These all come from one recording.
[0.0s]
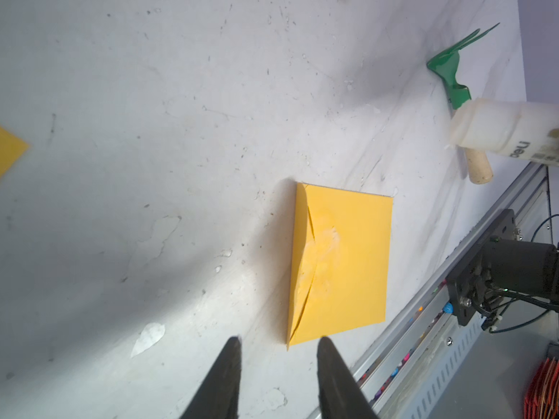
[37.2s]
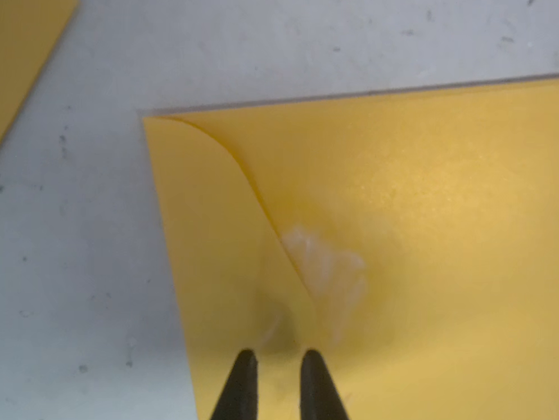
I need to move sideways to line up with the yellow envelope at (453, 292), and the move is 45 mm right.
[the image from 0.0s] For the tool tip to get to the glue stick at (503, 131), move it 111 mm right, 67 mm up and 64 mm forward.
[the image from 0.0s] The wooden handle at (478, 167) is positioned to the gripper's right.
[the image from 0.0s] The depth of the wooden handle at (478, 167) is 283 mm.
